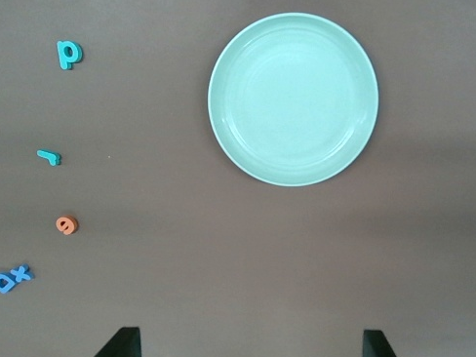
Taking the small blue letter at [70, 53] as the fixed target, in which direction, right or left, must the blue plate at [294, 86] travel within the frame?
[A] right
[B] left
B
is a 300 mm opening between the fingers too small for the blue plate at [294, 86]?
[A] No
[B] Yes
A
